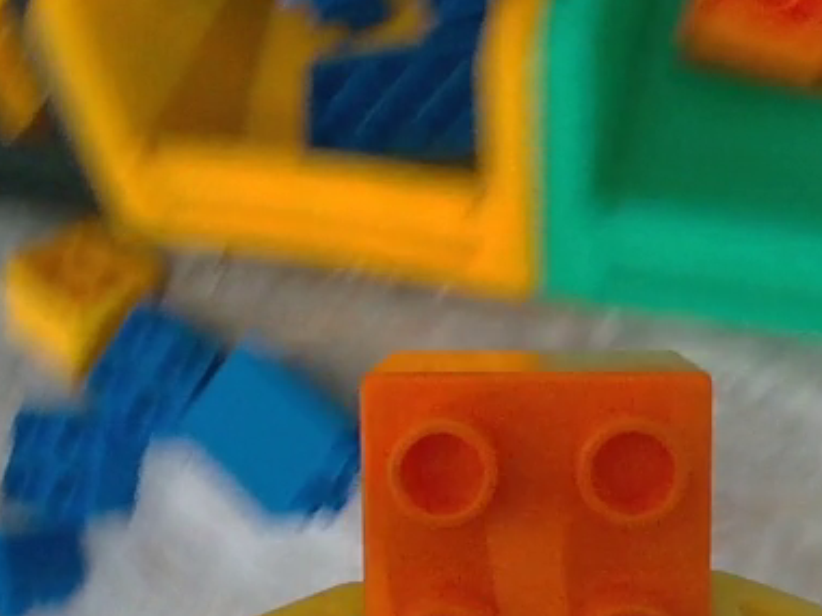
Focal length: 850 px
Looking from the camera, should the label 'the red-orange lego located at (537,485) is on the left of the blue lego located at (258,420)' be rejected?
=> yes
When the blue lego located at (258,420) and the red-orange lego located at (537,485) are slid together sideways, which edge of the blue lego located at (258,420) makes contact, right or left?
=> right
